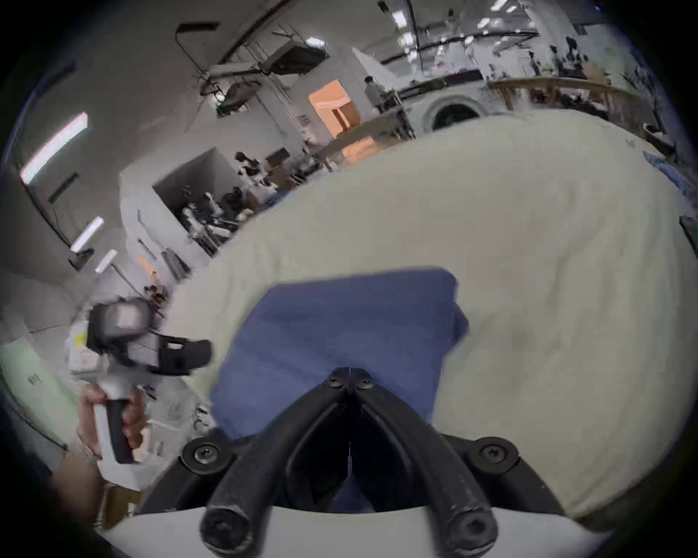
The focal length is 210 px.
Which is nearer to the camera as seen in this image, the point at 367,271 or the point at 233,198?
the point at 367,271

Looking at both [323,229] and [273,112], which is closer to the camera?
[323,229]

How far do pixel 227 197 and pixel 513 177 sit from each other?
5.538 m

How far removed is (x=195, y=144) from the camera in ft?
10.539

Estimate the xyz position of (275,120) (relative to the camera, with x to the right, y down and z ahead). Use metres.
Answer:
(-2.187, -4.761, 4.733)

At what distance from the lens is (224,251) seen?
3.199ft

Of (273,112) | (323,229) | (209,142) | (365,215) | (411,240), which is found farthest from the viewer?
(273,112)

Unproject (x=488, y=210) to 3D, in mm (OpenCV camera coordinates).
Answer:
(174, -85, 210)

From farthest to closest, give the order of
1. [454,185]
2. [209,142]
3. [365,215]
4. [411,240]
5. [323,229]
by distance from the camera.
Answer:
[209,142] → [323,229] → [365,215] → [454,185] → [411,240]

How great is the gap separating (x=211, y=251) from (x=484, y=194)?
459.6 cm

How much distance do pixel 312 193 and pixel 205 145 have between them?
5.035 meters

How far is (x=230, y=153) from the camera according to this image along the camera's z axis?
3.969 m

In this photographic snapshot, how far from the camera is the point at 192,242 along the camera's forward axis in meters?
3.339

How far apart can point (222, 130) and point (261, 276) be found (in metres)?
5.861

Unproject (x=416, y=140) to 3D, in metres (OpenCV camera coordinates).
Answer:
(0.253, -0.520, 0.638)

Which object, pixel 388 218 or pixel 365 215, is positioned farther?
pixel 365 215

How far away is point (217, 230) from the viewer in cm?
274.4

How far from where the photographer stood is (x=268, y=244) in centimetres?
57.3

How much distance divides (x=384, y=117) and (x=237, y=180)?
465.8 centimetres

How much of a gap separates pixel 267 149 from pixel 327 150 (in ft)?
15.148

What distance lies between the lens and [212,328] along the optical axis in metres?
0.393

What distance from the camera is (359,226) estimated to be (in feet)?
1.148

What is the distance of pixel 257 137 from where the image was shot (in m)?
4.504
